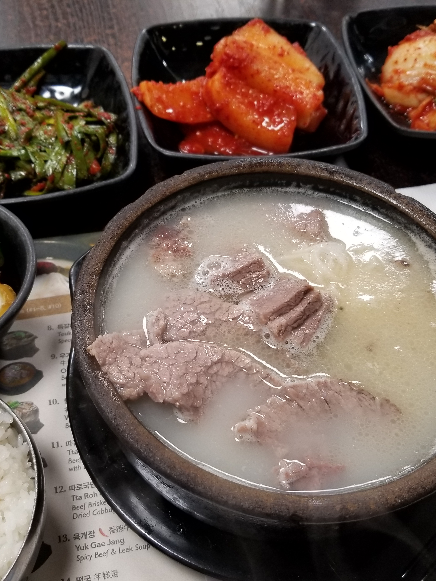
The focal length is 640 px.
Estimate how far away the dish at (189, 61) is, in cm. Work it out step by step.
Edge pixels: (138, 109), (364, 100)
True span ~ 15.3 cm
Span in pixels = sqrt((364 - 138)**2 + (109 - 100)**2) = 226 px
Distance from the camera = focal length * true span / span in pixels = 640 * 15.3 / 226 = 43.3 cm
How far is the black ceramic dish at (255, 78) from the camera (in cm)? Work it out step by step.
Edge pixels: (134, 93), (362, 94)
True span ~ 15.4 cm
Span in pixels = sqrt((362 - 134)**2 + (94 - 93)**2) = 228 px
Distance from the camera = focal length * true span / span in pixels = 640 * 15.4 / 228 = 43.2 cm
